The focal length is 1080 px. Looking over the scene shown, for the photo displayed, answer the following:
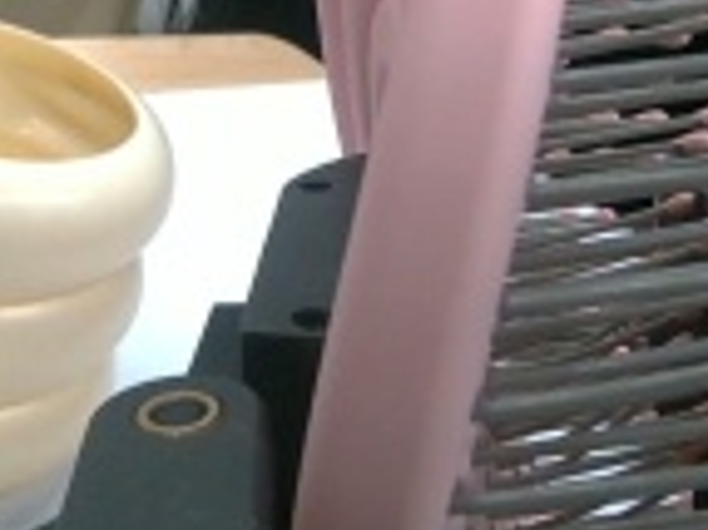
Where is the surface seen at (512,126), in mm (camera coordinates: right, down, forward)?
(9, -8, 63)

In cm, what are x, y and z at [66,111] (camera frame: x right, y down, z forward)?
(-7.9, -4.3, 30.0)

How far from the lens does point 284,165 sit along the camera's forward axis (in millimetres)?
519

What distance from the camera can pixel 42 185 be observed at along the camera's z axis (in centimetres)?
24.2

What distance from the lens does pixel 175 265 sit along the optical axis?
416 mm

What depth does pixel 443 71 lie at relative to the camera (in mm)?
63

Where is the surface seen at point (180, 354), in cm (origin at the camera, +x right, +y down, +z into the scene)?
(-5.8, 3.0, 36.9)

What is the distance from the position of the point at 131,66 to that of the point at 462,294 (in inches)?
21.99

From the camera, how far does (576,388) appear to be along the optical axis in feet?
0.268

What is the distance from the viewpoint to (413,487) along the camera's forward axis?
67mm

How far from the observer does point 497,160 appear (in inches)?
2.47

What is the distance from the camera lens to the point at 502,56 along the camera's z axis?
0.062m

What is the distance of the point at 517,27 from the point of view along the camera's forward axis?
0.062m
